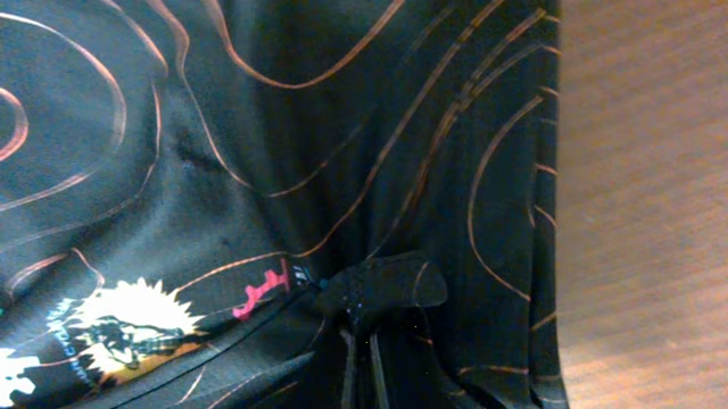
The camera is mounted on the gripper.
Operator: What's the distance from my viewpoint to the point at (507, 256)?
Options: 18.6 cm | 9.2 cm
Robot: 9.2 cm
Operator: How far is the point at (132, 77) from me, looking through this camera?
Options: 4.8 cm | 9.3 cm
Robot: 9.3 cm
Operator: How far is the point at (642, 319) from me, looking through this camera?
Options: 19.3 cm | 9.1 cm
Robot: 9.1 cm
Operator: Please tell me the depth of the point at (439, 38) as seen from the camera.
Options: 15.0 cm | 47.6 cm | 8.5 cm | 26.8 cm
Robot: 8.5 cm
